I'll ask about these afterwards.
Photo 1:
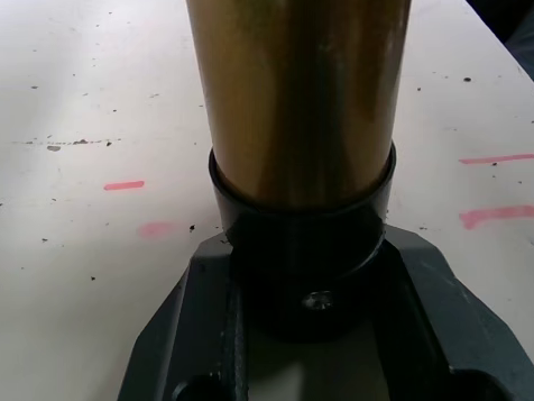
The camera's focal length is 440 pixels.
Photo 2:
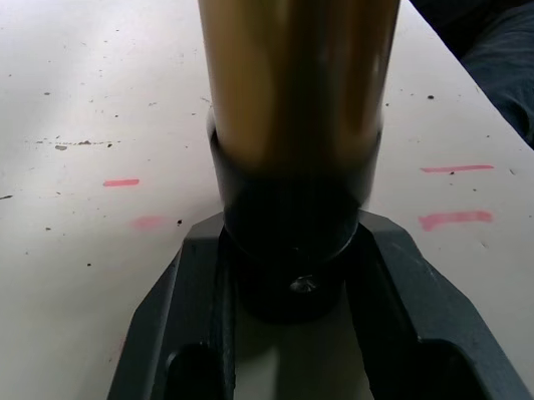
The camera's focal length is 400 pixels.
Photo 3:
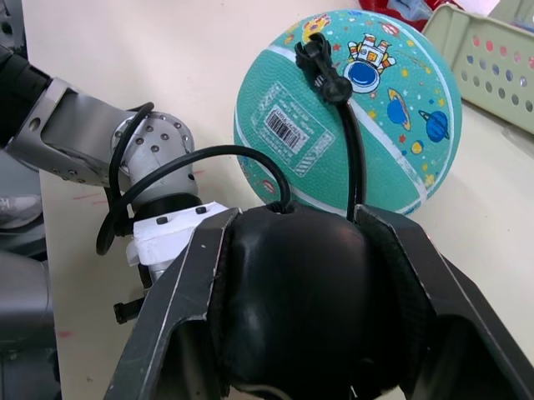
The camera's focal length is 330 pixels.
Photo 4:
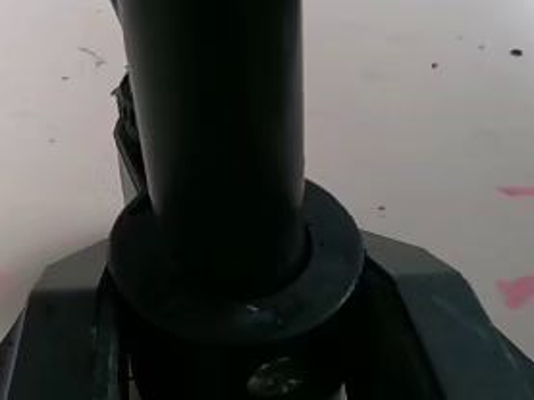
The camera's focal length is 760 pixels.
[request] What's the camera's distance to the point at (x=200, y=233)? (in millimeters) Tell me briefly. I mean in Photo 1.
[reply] It's about 108 mm away.
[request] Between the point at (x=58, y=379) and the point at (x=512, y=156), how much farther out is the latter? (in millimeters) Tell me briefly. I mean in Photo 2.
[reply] I'd say 50 mm.
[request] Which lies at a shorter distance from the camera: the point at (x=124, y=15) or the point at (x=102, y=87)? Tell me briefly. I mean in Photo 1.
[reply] The point at (x=102, y=87), by the look of it.
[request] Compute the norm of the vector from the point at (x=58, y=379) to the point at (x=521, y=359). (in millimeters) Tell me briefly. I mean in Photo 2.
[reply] I'd say 96 mm.
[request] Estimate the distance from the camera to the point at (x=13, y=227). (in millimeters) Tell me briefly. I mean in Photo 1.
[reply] Its depth is about 111 mm.
